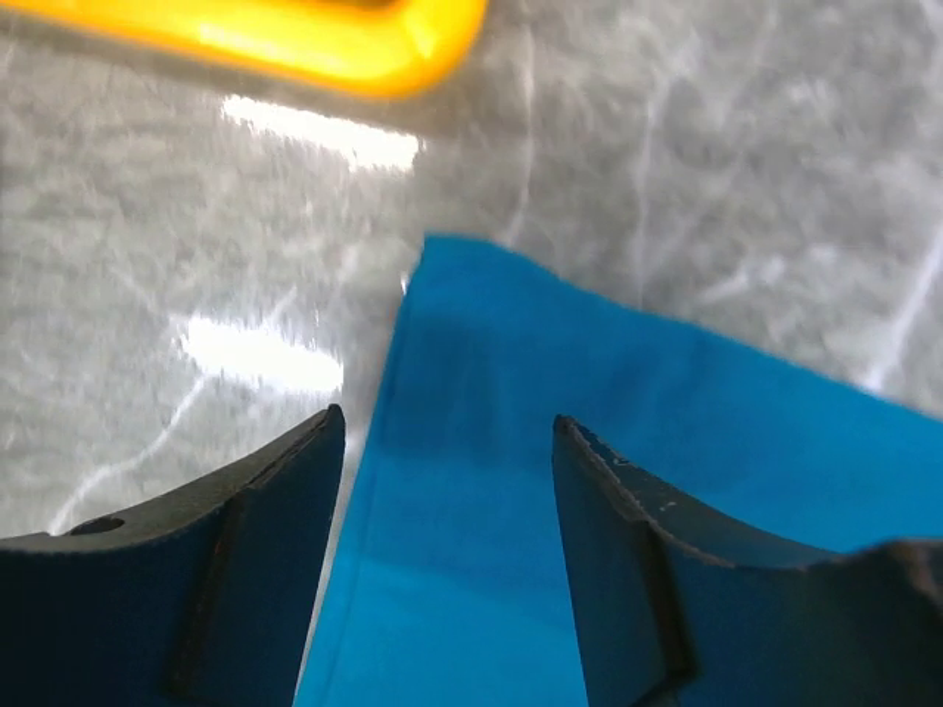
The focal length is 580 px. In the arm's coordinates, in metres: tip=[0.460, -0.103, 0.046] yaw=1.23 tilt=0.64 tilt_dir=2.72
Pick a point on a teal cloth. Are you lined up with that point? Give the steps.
Teal cloth: pixel (447, 610)
Going straight down, the gripper lands at: (445, 392)
Offset right in the image ≈ 0.001 m
Offset up in the image ≈ -0.080 m
Image right, in the arm's axes = (cos(yaw), sin(yaw)) = (cos(1.23), sin(1.23)) = (0.334, 0.942)
Image up, in the arm's axes = (-sin(yaw), cos(yaw)) = (-0.942, 0.334)
Move = offset right * image right + offset up * image up = 0.001 * (0.334, 0.942) + (-0.080) * (-0.942, 0.334) = (0.076, -0.026) m
Goal = tip + move = (0.460, -0.103) + (0.076, -0.026) = (0.536, -0.129) m
Length of the move = sqrt(0.076^2 + (-0.026)^2) = 0.080 m
Lined up (within 0.02 m)? 0.080 >= 0.02, so no
